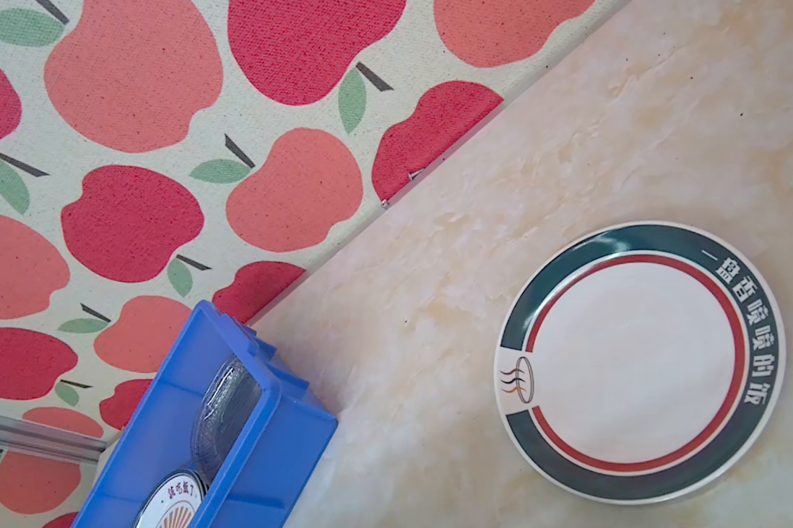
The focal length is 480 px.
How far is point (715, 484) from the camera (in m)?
0.27
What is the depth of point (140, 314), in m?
0.71
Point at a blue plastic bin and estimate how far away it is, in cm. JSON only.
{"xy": [266, 470], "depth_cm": 45.6}
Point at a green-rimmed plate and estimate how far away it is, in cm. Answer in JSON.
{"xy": [642, 335], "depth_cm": 32.5}
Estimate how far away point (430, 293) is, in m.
0.48
